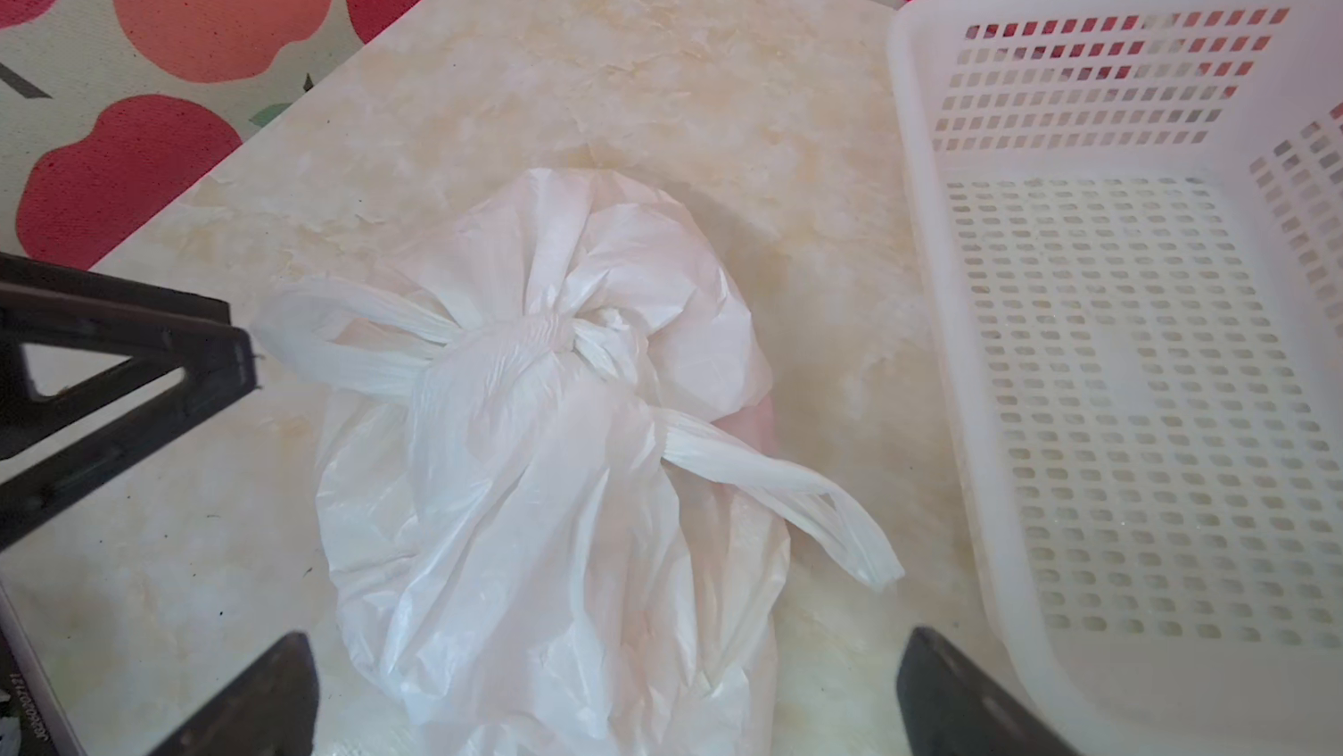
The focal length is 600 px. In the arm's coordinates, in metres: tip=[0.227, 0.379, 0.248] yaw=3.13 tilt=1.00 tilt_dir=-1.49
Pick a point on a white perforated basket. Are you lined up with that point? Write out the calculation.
White perforated basket: pixel (1168, 367)
Spot straight below the gripper: (655, 681)
Gap right in the image ≈ 0.287 m
Gap up in the image ≈ 0.140 m
Image right, in the arm's axes = (cos(yaw), sin(yaw)) = (cos(3.13), sin(3.13)) = (-1.000, 0.012)
Image up, in the arm's axes = (-sin(yaw), cos(yaw)) = (-0.012, -1.000)
Move = gap right * image right + gap up * image up = 0.287 * (-1.000, 0.012) + 0.140 * (-0.012, -1.000) = (-0.289, -0.137) m
Goal = tip + move = (0.227, 0.379) + (-0.289, -0.137) = (-0.062, 0.242) m
Distance to move = sqrt((-0.289)^2 + (-0.137)^2) = 0.320 m
Lined up (within 0.02 m)? 0.320 >= 0.02, so no
